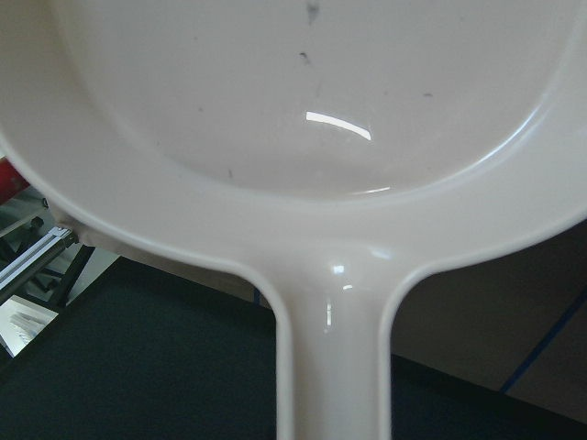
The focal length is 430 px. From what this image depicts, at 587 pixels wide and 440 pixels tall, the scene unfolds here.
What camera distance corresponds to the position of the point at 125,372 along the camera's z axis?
0.678 meters

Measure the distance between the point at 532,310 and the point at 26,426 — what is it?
71.6cm

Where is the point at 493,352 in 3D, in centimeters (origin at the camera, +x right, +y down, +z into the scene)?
(26.1, 17.0, 55.6)

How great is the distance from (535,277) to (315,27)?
0.426 metres

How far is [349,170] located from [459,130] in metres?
0.043

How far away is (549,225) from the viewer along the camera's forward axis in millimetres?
115

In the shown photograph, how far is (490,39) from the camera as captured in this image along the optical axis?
0.508ft

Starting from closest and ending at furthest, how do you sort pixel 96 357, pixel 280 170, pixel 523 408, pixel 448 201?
pixel 448 201 < pixel 280 170 < pixel 523 408 < pixel 96 357

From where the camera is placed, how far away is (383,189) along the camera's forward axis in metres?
0.163

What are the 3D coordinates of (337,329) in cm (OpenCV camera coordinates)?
(1.2, 2.9, 11.6)

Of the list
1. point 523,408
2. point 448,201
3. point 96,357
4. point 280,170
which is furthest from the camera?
point 96,357

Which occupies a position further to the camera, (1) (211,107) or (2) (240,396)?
(2) (240,396)

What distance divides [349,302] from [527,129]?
94mm

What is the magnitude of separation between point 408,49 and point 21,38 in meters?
0.136

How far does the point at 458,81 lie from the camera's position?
15.9 cm

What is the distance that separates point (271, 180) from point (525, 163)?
90 millimetres

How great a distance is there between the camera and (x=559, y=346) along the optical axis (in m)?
0.511

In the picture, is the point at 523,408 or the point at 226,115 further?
the point at 523,408

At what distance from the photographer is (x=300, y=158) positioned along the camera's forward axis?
16.7 centimetres

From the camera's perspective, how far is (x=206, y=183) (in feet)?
0.544

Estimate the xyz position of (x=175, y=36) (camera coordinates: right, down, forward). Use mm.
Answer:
(-46, -73, 166)

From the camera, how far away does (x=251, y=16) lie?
163 millimetres

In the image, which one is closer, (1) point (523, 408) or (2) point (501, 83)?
(2) point (501, 83)
